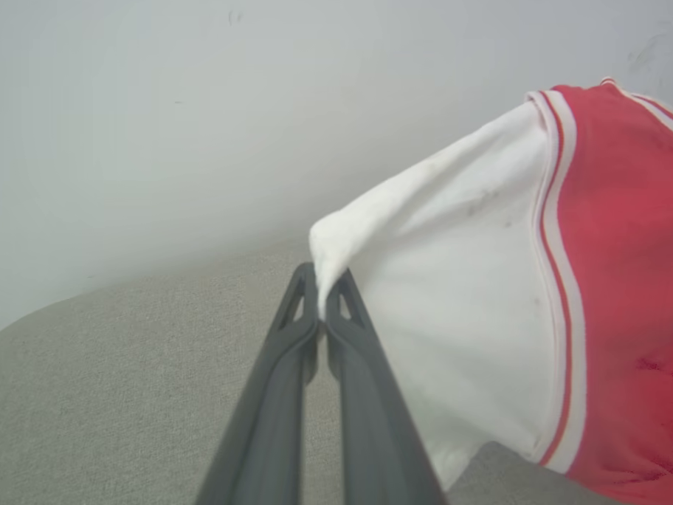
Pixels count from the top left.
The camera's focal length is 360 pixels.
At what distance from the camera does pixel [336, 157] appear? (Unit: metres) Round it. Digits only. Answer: 0.61
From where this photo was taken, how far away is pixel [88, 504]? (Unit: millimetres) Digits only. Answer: 256
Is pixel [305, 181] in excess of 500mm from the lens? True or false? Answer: true
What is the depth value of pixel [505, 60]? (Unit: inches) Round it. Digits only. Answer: 23
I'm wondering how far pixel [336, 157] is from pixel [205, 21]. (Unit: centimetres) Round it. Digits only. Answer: 27
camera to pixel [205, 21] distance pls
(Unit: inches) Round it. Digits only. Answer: 18
